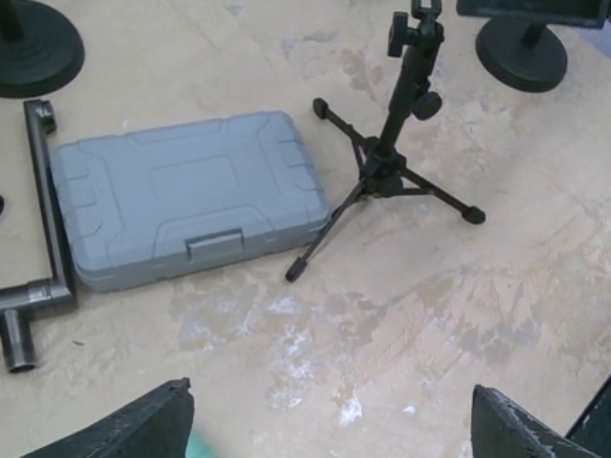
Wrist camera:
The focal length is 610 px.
Q1. Would the test x > width / 2 evaluate to true for the grey case located at <186, 197>?
A1. no

Q2. Someone directly in front of the camera, looking back at it, wants to face the grey case located at <186, 197>. Should they turn left or right?
A2. right

